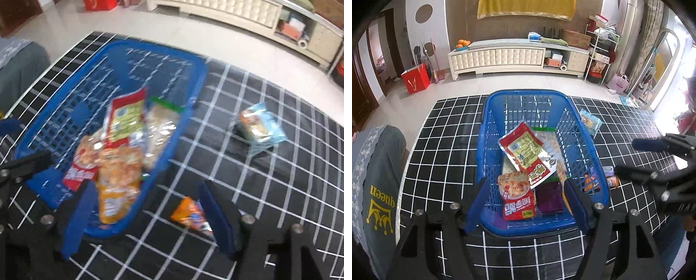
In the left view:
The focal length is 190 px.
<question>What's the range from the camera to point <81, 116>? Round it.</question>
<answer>11 inches.</answer>
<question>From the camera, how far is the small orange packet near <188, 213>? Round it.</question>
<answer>10 inches.</answer>
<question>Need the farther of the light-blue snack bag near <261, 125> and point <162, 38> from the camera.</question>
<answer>Point <162, 38>.</answer>
